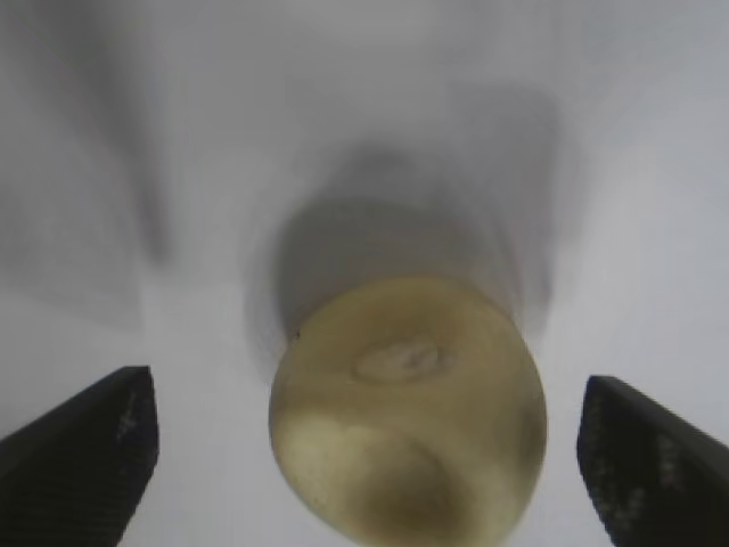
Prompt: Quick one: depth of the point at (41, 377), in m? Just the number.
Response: 0.158

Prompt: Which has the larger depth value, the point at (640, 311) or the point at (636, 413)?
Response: point at (640, 311)

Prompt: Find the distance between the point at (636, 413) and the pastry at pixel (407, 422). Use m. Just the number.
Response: 0.041

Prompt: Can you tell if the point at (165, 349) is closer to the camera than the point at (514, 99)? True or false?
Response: false

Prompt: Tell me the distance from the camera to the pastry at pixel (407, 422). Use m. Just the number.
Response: 0.115

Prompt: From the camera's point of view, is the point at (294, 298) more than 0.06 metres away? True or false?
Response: true

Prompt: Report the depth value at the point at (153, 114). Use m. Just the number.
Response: 0.124

